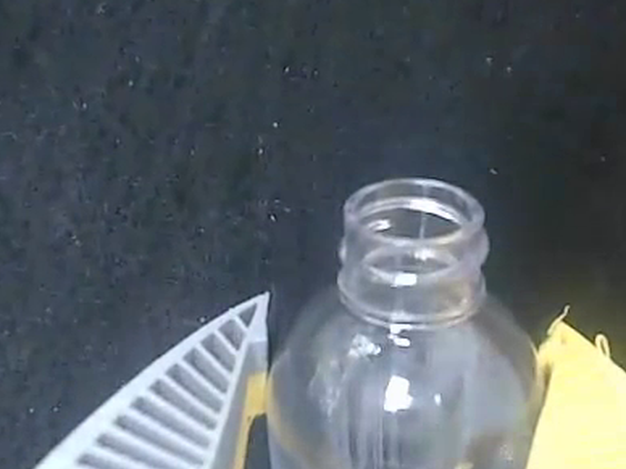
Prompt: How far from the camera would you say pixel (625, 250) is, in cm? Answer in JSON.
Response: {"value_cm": 17.0}

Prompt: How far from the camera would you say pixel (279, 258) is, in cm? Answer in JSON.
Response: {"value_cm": 17.1}

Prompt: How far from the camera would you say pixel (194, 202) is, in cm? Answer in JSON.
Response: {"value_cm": 16.9}

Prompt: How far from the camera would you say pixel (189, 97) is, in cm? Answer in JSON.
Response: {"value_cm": 16.6}

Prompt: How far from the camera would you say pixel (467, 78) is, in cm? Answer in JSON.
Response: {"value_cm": 16.5}

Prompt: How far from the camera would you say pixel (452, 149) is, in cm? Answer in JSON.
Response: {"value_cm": 16.7}

